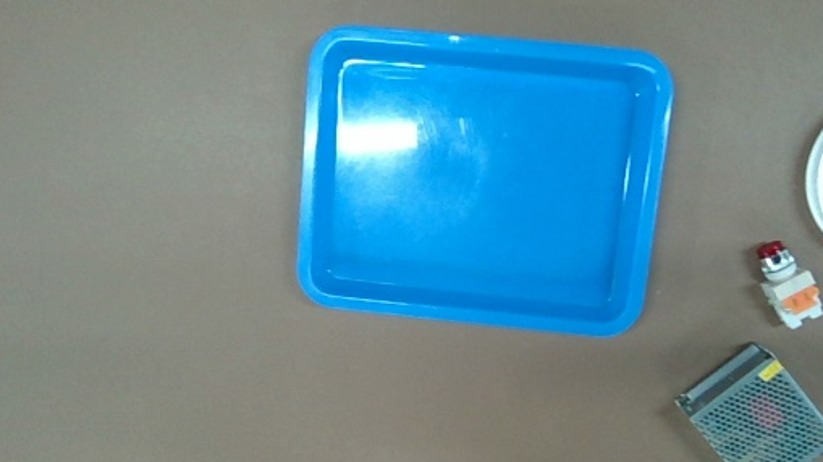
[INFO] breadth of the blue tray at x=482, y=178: 33.0 centimeters
